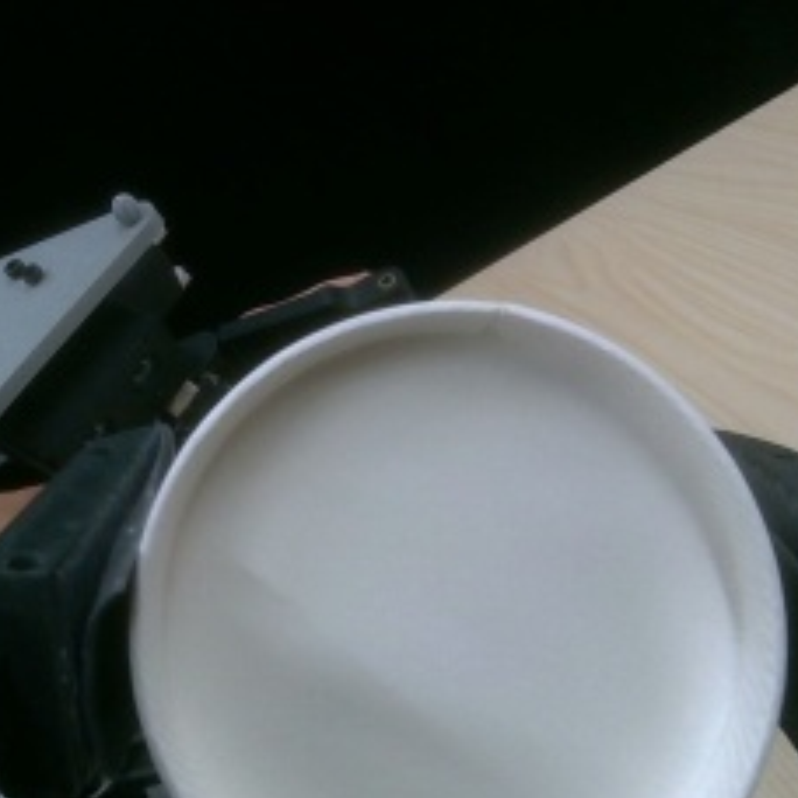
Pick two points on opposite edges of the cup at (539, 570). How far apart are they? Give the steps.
True size: about 5.9 cm
Edge pixels: (141, 570), (775, 570)
Size in pixels = 775 - 141 = 634 px
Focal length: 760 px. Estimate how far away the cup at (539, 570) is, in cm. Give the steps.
Depth = focal length * true size / size in pixels = 760 * 5.9 / 634 = 7.1 cm
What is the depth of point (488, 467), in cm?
7.3
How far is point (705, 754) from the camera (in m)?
0.069
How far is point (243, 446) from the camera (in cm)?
7.2
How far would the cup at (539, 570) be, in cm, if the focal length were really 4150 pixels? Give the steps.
Depth = focal length * true size / size in pixels = 4150 * 5.9 / 634 = 38.6 cm
